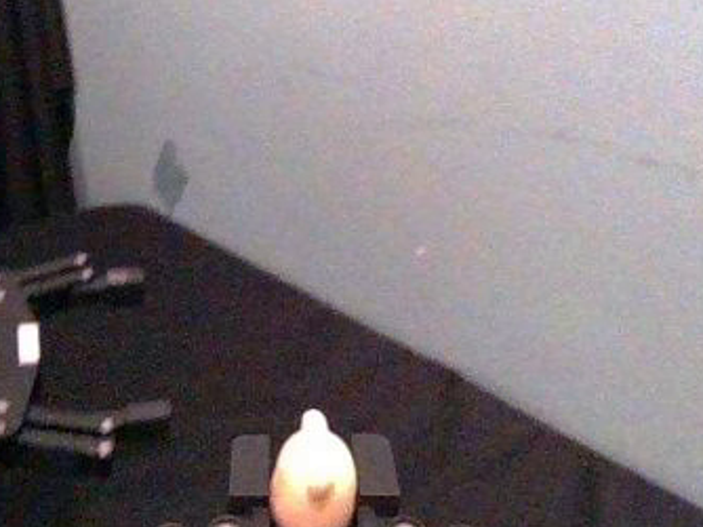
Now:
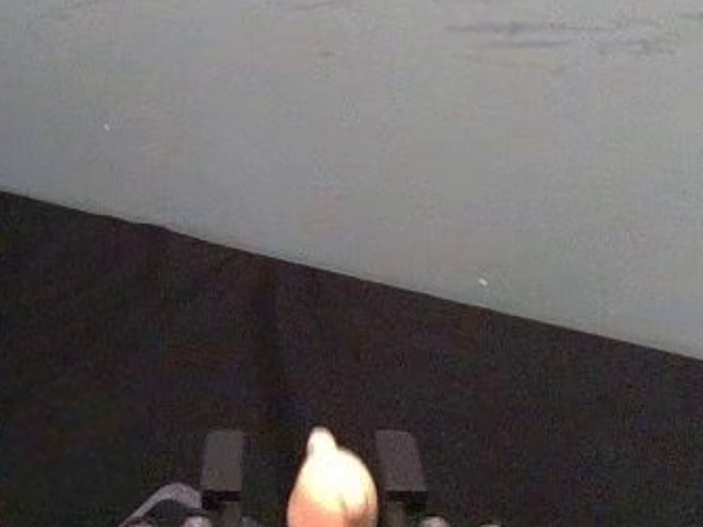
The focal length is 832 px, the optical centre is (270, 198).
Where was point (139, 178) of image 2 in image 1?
[444, 313]
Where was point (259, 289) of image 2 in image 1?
[583, 490]
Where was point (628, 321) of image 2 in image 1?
out of view
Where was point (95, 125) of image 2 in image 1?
[408, 246]
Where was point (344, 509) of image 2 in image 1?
moved
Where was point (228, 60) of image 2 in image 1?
[601, 225]
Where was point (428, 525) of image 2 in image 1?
on the gripper
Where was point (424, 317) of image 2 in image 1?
out of view
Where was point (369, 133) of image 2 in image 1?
out of view
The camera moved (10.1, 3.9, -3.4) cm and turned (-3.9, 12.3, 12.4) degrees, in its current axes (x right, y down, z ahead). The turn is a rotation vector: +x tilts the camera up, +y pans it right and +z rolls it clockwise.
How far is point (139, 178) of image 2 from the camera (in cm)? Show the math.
Same point in image 1: (444, 313)
Lens distortion: small
Without the rotation = (444, 313) rotated by (3.9, -12.3, -12.4) degrees = (278, 234)
Parallax in x = 278 - 139 = 139 px
Pixels from centre = 278 - 270 = 8 px
Depth = (focal length · move right - pixels from centre · move ahead) / parallax = (832 · 10.1 - 8 · (-3.4)) / 139 = (8403.2 - (-27.2)) / 139 = 8430.4 / 139 = 60.7 cm
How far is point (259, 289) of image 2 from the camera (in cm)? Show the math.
Same point in image 1: (583, 490)
Lens distortion: small
Without the rotation = (583, 490) rotated by (3.9, -12.3, -12.4) degrees = (433, 363)
Parallax in x = 433 - 259 = 174 px
Pixels from centre = 433 - 270 = 163 px
Depth = (focal length · move right - pixels from centre · move ahead) / parallax = (832 · 10.1 - 163 · (-3.4)) / 174 = (8403.2 - (-554.2)) / 174 = 8957.4 / 174 = 51.5 cm
